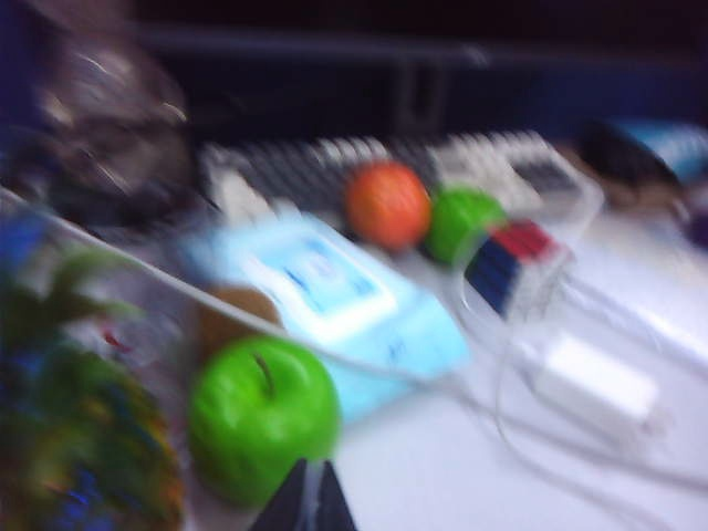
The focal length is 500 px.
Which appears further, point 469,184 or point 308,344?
point 469,184

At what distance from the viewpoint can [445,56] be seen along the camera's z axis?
49.0cm

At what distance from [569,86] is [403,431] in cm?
59.7

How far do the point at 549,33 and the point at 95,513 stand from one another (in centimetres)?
55.2

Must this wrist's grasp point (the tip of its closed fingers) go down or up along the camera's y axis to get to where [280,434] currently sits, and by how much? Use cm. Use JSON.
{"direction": "down", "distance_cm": 4.1}

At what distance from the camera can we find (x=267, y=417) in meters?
0.24

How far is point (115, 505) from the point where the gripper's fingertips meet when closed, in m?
0.11

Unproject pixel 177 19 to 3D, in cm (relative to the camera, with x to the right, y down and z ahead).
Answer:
(-14.5, -19.3, 39.3)

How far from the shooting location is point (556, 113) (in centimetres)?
73.3

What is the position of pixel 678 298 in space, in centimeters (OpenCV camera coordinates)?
(28.4, 2.8, 45.4)

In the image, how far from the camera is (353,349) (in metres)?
0.32

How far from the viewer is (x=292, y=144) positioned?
57.1 cm

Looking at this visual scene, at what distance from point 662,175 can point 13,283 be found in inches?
28.62

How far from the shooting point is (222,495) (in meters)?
0.25

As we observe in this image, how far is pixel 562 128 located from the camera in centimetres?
75.2

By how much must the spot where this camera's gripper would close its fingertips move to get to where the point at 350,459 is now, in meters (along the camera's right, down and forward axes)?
(0.001, 0.076, 0.203)

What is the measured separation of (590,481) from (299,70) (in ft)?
1.55

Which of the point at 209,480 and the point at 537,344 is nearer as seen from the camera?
the point at 209,480

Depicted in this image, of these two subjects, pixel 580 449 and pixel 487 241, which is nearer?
pixel 580 449

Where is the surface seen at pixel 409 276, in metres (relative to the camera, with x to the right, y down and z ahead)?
(0.043, 0.009, 0.467)

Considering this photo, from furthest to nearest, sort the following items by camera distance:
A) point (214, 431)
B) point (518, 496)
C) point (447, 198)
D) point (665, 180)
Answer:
point (665, 180)
point (447, 198)
point (518, 496)
point (214, 431)

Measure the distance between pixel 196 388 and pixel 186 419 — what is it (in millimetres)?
15

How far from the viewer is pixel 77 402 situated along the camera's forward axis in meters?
0.16

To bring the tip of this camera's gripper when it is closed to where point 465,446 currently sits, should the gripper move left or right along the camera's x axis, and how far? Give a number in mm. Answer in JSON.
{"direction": "right", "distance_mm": 73}

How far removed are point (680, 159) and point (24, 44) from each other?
2.504 ft

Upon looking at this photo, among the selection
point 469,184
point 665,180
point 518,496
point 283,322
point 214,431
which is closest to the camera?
point 214,431

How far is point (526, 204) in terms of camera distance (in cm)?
57.1
